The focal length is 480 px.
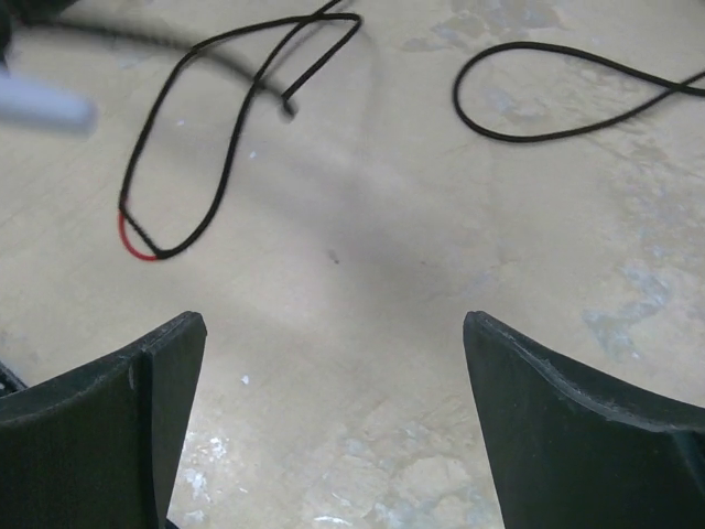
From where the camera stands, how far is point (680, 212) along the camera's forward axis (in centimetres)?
30.4

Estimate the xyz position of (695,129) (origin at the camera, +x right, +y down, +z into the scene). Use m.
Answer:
(0.225, -0.088, 0.319)

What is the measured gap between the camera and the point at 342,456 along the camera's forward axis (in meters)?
0.290

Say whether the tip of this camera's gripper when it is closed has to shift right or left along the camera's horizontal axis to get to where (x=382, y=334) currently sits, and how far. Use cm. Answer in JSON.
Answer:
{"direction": "right", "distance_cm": 2.5}

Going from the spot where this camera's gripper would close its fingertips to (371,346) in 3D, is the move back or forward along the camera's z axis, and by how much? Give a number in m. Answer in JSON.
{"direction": "forward", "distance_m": 0.158}

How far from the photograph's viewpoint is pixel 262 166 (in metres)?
0.357

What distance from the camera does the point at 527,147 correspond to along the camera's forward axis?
332 millimetres

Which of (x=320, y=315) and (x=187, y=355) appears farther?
(x=320, y=315)

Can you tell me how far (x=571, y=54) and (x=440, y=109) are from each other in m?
0.100

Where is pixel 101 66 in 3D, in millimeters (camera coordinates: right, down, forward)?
(-219, -172, 410)

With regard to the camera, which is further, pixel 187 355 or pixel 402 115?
pixel 402 115

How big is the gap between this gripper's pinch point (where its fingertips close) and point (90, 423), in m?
0.080

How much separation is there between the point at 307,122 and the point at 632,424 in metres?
0.332

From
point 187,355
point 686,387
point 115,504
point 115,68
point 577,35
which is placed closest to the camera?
point 115,504

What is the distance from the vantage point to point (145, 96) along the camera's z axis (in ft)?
1.291

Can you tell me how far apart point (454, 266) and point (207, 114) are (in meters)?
0.228

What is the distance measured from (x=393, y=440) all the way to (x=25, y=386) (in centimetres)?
26.5

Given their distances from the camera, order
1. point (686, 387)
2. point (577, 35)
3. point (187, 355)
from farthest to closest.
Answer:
point (577, 35) → point (686, 387) → point (187, 355)

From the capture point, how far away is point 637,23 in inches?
13.67

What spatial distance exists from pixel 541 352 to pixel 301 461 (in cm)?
22.4

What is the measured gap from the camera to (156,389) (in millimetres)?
108

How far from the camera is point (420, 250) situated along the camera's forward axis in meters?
0.321

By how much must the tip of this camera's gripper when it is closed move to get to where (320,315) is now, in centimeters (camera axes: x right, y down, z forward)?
(-1.6, 1.6, 16.8)

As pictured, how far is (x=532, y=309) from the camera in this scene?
0.300 m

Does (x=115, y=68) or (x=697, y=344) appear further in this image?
(x=115, y=68)

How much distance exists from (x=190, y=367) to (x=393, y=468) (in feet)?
0.626

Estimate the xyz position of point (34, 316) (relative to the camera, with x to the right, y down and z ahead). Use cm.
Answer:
(-23.9, 3.9, 34.8)
